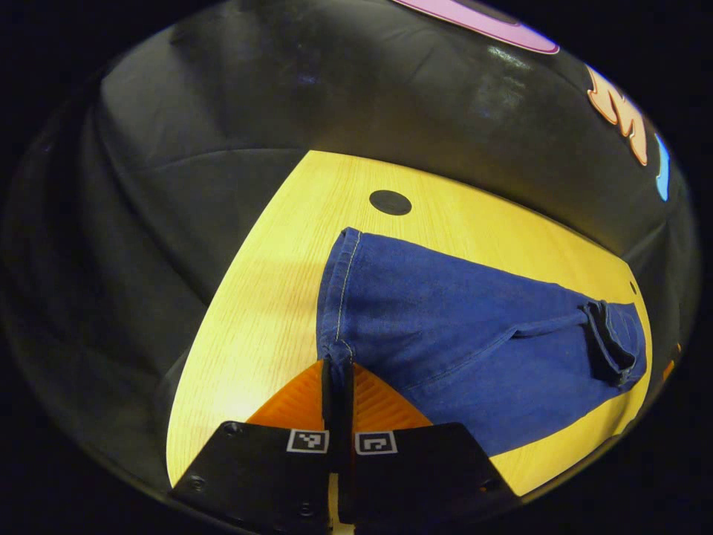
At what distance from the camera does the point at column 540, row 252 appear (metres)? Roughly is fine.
0.31 metres
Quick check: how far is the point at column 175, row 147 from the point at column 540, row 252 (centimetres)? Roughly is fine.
70 centimetres
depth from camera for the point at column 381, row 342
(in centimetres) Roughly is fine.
17 centimetres
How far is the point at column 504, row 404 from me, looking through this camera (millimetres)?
142 millimetres
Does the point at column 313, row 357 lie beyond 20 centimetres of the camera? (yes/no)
no
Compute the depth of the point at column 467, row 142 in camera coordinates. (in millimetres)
307 millimetres
